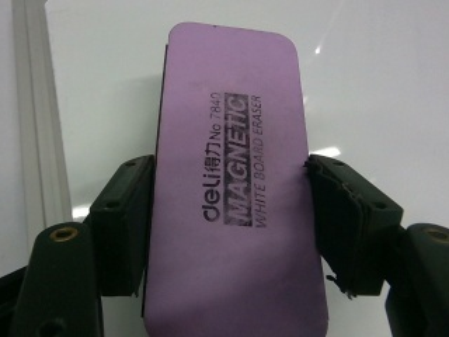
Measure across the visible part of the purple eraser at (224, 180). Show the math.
True size ≈ 4.4 cm
Opposite edges: (156, 180), (307, 180)
Size in the image = 307 - 156 = 151 px
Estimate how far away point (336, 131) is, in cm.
15.1
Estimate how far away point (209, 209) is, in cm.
8.3
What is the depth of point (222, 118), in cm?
9.5
